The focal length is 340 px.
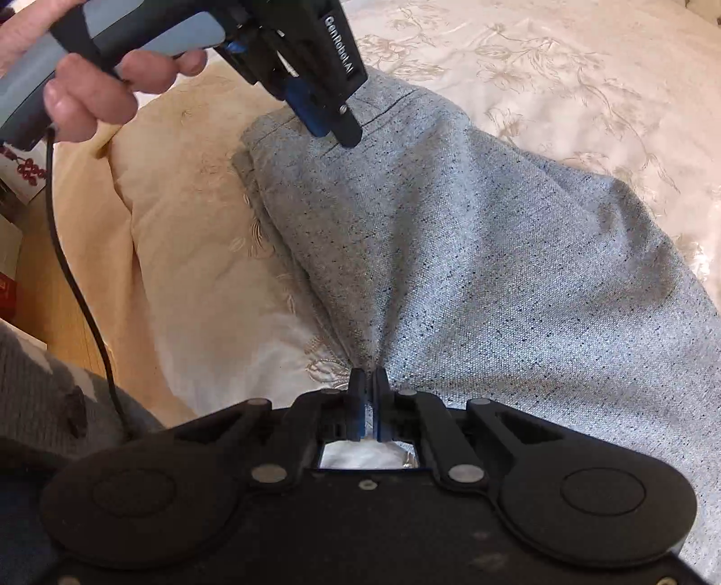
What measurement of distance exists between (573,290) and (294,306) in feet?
0.529

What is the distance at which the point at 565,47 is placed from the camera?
0.287 meters

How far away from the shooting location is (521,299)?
161 millimetres

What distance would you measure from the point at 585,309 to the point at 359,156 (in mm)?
170

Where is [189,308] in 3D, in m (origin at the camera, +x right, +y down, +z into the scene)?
(-0.128, 0.006, 0.219)

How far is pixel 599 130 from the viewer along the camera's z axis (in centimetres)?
21.8

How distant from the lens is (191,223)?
0.828ft

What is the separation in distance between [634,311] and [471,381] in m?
0.108

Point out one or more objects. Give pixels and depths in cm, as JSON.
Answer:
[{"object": "pants", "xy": [473, 251], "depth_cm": 17.7}]

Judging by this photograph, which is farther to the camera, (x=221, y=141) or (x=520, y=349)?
(x=221, y=141)

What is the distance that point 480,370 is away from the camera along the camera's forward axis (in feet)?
0.473

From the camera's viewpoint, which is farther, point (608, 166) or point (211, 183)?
point (211, 183)

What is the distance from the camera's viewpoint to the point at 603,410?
139mm

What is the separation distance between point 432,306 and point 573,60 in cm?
37.6

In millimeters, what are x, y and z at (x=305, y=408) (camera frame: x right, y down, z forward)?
(-17, 29, 87)

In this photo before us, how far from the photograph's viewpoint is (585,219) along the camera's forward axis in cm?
17.3

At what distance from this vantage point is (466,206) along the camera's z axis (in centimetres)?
18.6

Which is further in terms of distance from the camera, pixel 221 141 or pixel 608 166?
pixel 221 141
